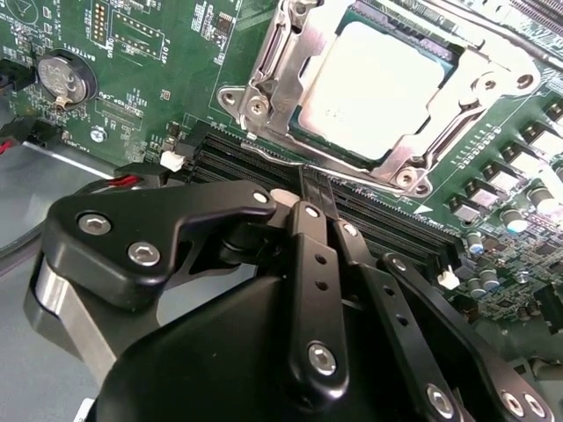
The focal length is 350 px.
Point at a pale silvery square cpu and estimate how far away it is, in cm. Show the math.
Location: (379, 87)
Opposite edges: (344, 149), (400, 41)
Size in the image = √((400 - 344)² + (149 - 41)²) = 122 px
Physical size ≈ 4.3 cm
Depth = focal length × physical size / size in the image = 350 × 4.3 / 122 = 12.3 cm
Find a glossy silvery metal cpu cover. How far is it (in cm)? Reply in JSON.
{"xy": [457, 105], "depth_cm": 12.5}
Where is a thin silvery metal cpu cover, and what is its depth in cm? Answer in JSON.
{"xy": [479, 92], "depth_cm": 12.0}
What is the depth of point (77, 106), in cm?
15.0
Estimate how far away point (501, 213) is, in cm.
16.0
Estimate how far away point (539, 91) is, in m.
0.123
